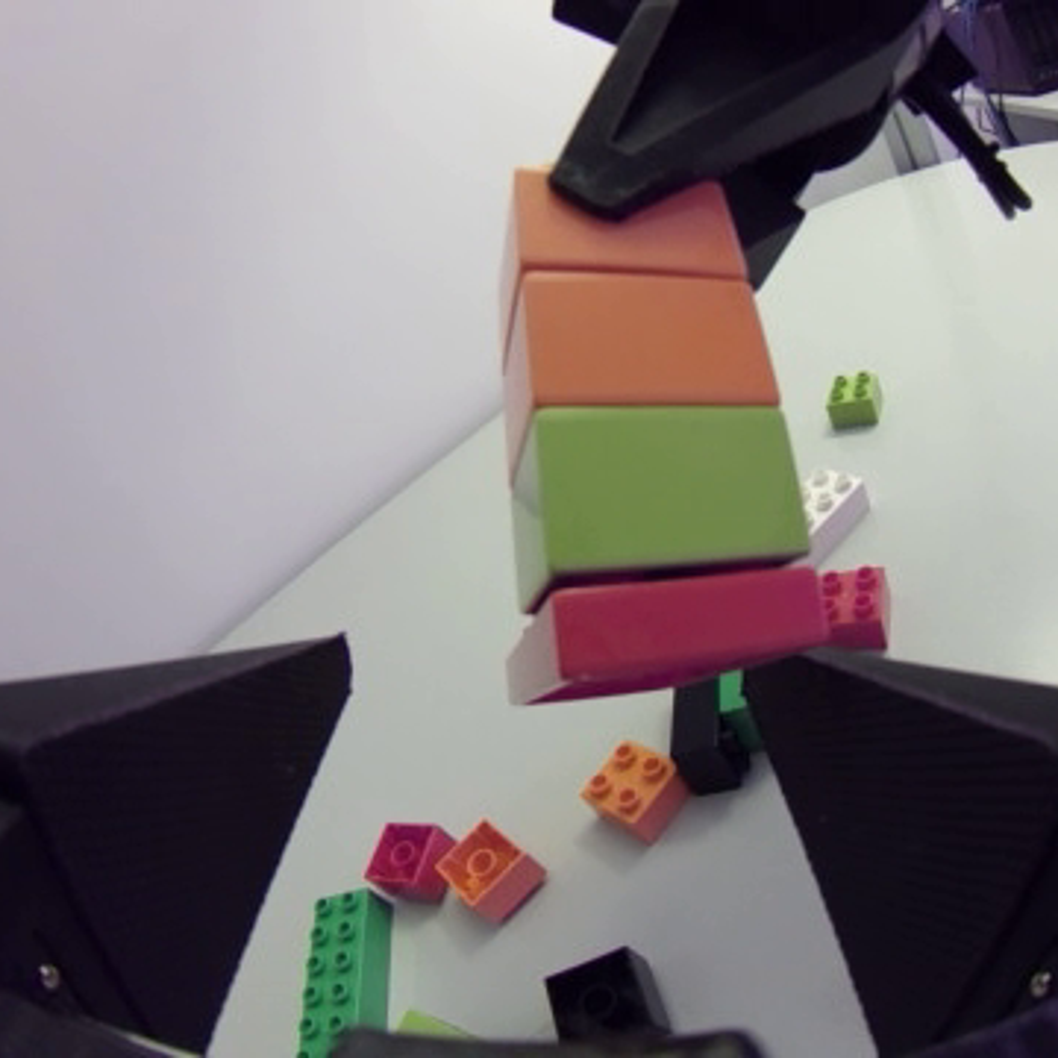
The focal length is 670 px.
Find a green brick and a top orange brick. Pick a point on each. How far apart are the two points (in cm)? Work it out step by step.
Green brick: pixel (653, 486), depth ≈ 7.2 cm
Top orange brick: pixel (674, 239), depth ≈ 8.6 cm
Difference across the image ≈ 3.4 cm
Depth difference = 8.6 − 7.2 = 1.4 cm
Total distance = √(difference across the image² + depth difference²) = √(3.4² + 1.4²) = 3.7 cm
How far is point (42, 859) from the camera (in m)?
0.039
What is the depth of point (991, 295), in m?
0.421
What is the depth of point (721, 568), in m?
0.071
